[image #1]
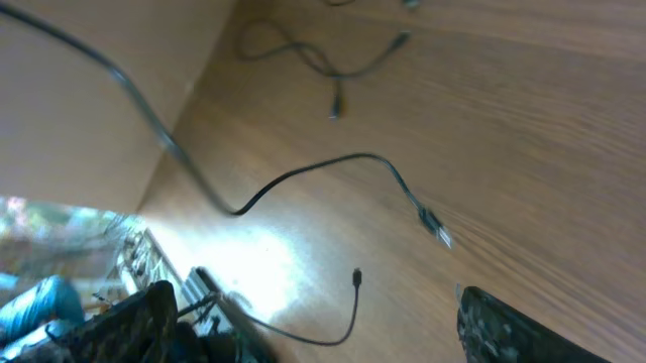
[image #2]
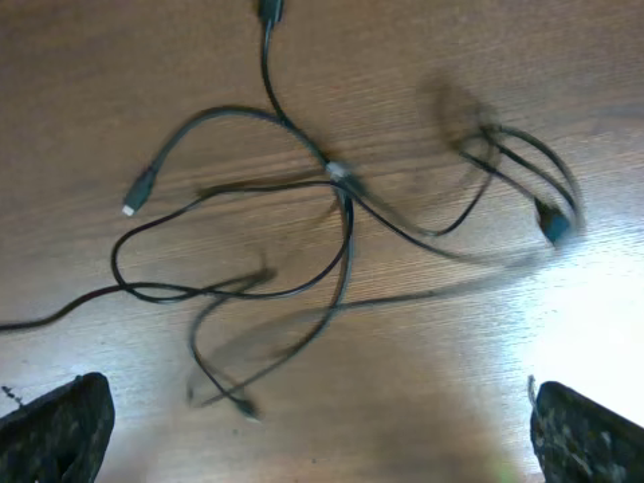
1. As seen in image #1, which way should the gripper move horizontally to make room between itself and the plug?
left
